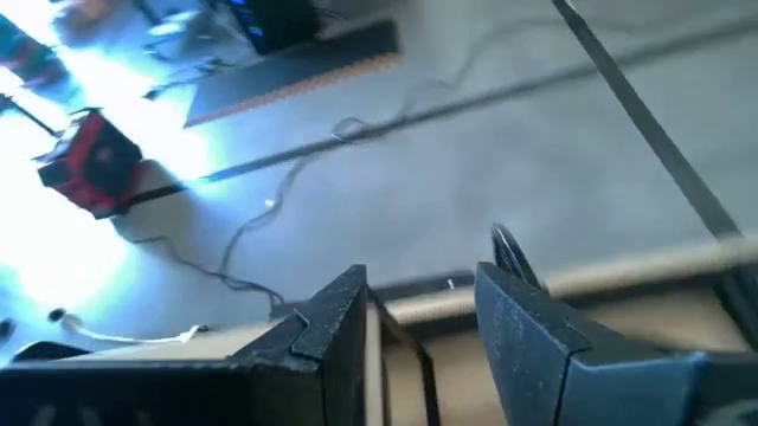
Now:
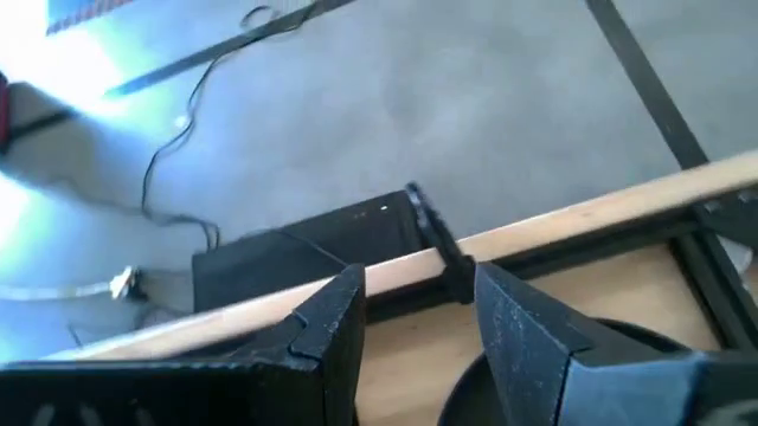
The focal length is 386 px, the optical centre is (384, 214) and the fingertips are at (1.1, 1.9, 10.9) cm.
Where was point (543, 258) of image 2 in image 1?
[592, 300]
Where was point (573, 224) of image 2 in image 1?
[620, 276]
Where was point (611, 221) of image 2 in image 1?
[654, 275]
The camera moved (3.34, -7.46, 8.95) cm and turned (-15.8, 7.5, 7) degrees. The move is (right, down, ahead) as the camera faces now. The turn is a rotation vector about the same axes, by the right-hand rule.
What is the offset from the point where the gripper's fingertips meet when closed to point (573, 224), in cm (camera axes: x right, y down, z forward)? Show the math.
Match in image 1: (620, 276)
Lens distortion: small
Corrected for the turn = (620, 276) rotated by (15.8, -7.5, -7) degrees = (555, 144)
Shift in y = 144 − 224 = -80 px
Pixels from centre = 144 − 214 = -70 px
Depth = (focal length × move down − pixels from centre × move ahead) ÷ shift = (386 × (-7.46) − (-70) × 8.95) ÷ (-80) = (-2879.56 − (-626.5)) ÷ (-80) = -2253.06 ÷ (-80) = 28.2 cm
Right of the camera = (x − centre x) × depth ÷ focal length = (573 − 384) × 28.2 ÷ 386 = 13.8 cm
Down from the camera = (y − centre y) × depth ÷ focal length = (224 − 214) × 28.2 ÷ 386 = 0.7 cm
From the fingertips = (right, down, depth) − fingertips = (13.8, 0.7, 28.2) − (1.1, 1.9, 10.9) = (12.7, -1.2, 17.3) cm
Between the fingers? no
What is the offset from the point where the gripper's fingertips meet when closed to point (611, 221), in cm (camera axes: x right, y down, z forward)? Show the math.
Match in image 1: (654, 275)
Lens distortion: small
Corrected for the turn = (654, 275) rotated by (15.8, -7.5, -7) degrees = (585, 139)
Shift in y = 139 − 221 = -82 px
Pixels from centre = 139 − 214 = -75 px
Depth = (focal length × move down − pixels from centre × move ahead) ÷ shift = (386 × (-7.46) − (-75) × 8.95) ÷ (-82) = (-2879.56 − (-671.25)) ÷ (-82) = -2208.31 ÷ (-82) = 26.9 cm
Right of the camera = (x − centre x) × depth ÷ focal length = (611 − 384) × 26.9 ÷ 386 = 15.8 cm
Down from the camera = (y − centre y) × depth ÷ focal length = (221 − 214) × 26.9 ÷ 386 = 0.5 cm
From the fingertips = (right, down, depth) − fingertips = (15.8, 0.5, 26.9) − (1.1, 1.9, 10.9) = (14.7, -1.4, 16.0) cm
Between the fingers? no
